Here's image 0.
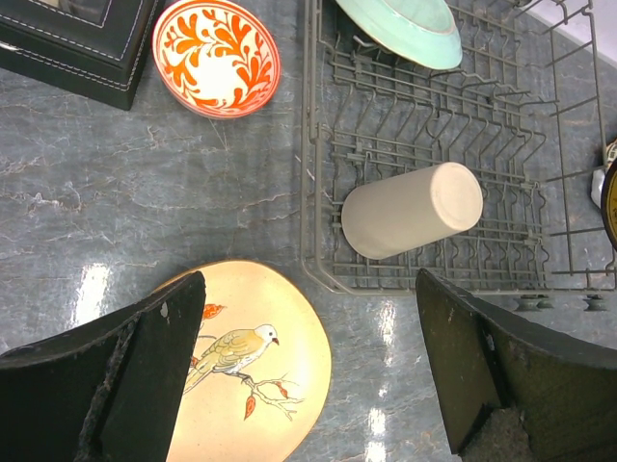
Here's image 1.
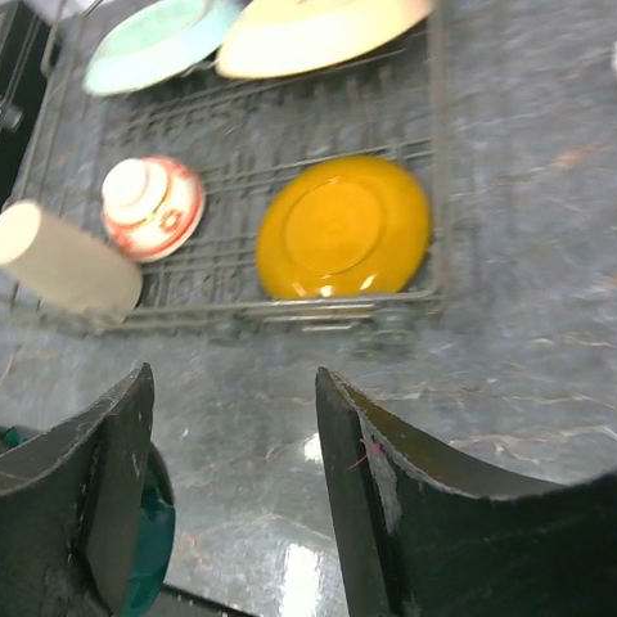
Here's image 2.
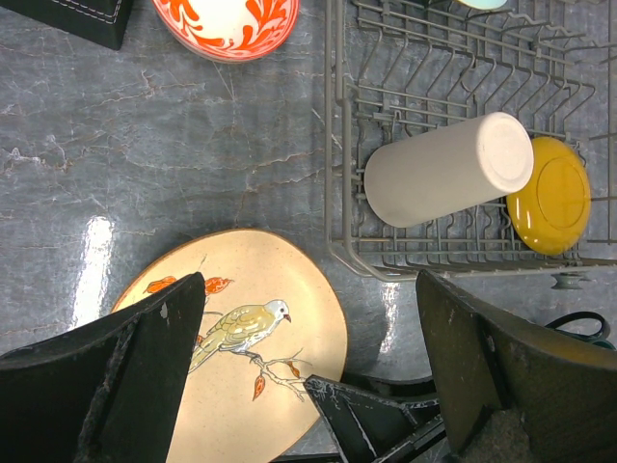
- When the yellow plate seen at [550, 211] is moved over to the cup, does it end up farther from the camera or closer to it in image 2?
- closer
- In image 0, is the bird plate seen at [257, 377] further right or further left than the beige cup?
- left
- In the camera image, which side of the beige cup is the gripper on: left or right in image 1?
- right
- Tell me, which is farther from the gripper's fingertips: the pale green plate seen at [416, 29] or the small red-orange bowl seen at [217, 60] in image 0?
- the pale green plate
